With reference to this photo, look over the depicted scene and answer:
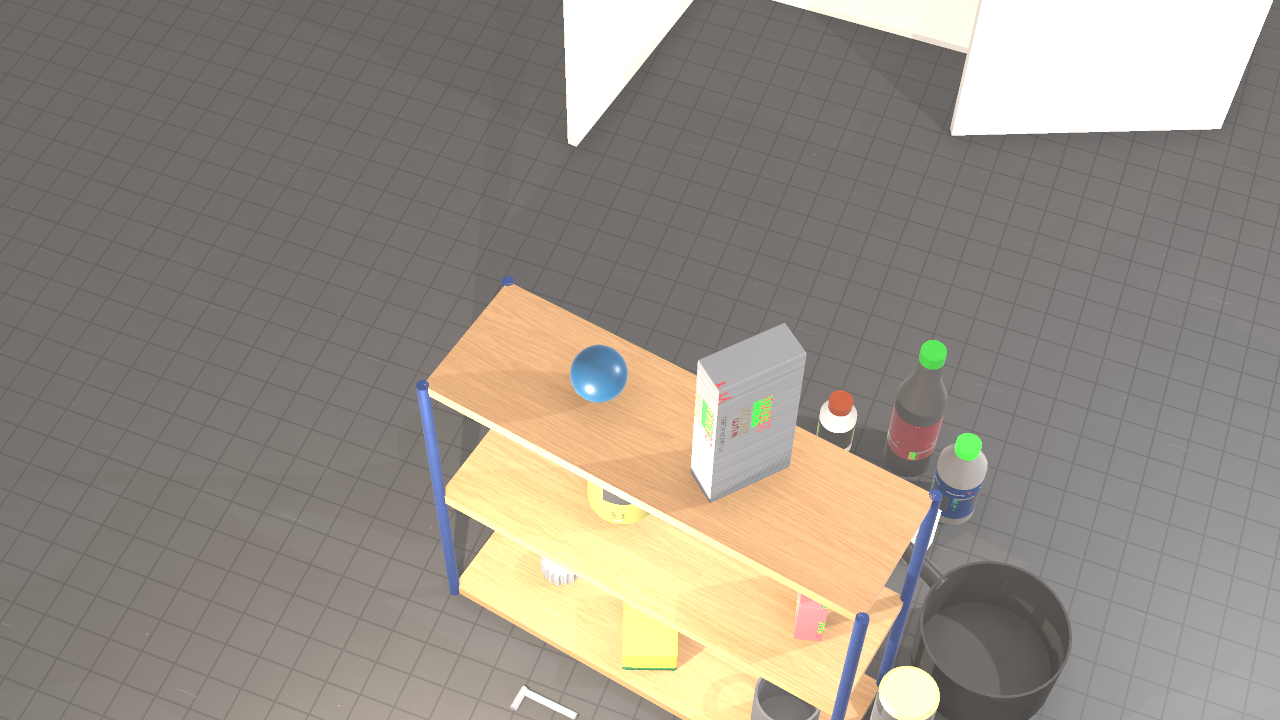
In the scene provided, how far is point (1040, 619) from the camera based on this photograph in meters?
2.081

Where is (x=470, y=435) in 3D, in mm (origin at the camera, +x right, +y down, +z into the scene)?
(-214, 95, 2256)

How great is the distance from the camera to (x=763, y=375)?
155.9 cm

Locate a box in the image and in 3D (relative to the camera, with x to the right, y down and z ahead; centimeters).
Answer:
(746, 411), at (9.5, 4.6, 159.4)

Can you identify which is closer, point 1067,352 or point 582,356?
point 582,356

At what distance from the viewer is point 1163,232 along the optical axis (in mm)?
2458

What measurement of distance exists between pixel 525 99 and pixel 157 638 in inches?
37.38

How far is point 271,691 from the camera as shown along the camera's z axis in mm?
2053

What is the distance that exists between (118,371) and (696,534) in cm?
96.6

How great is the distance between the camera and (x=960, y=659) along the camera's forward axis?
6.827 feet

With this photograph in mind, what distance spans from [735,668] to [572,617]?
200 mm

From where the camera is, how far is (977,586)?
2.094 m

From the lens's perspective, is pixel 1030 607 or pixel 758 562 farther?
pixel 1030 607

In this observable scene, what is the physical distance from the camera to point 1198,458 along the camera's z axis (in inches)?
88.50

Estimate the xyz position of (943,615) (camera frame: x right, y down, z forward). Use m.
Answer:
(0.359, 0.302, 2.113)

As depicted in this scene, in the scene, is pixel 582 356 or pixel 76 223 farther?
pixel 76 223

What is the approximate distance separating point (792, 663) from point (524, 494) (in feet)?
1.135

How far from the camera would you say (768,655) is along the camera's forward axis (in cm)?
183.9
